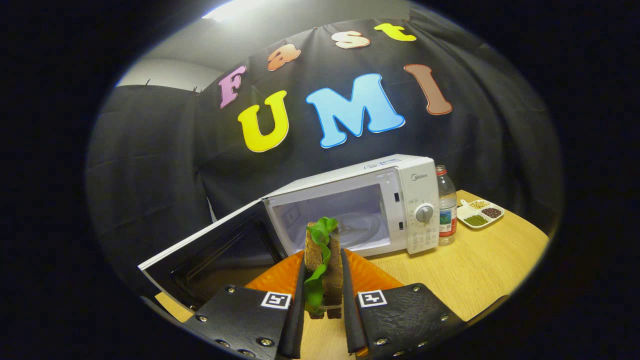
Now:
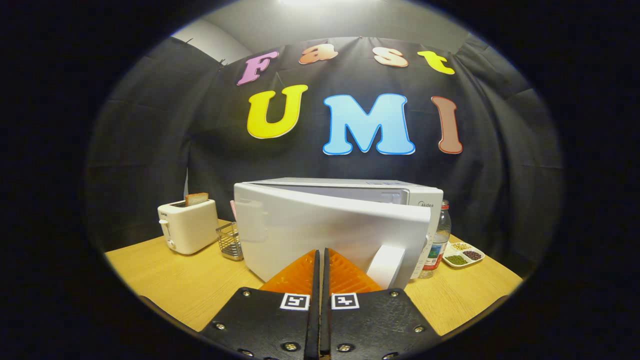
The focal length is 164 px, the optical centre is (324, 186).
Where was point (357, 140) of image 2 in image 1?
[348, 127]
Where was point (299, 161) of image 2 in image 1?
[305, 161]
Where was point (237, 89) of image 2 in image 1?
[222, 112]
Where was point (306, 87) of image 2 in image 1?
[284, 92]
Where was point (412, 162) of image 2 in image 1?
[407, 133]
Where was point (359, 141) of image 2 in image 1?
[351, 127]
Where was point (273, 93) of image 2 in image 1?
[257, 106]
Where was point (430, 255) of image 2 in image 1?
[442, 221]
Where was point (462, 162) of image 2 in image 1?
[456, 120]
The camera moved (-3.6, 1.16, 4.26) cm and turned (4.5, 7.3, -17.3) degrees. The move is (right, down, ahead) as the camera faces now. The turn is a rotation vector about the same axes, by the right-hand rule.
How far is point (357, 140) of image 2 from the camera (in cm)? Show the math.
Match in image 1: (348, 127)
Lens distortion: too large to triangulate
Depth: about 57.1 cm
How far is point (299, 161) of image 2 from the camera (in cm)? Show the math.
Match in image 1: (305, 161)
Lens distortion: small
With the camera's turn undone = (305, 161) rotated by (-4.5, -7.3, 17.3) degrees = (291, 166)
Shift in x = 291 - 299 = -8 px, too small to triangulate
Depth: about 63.0 cm
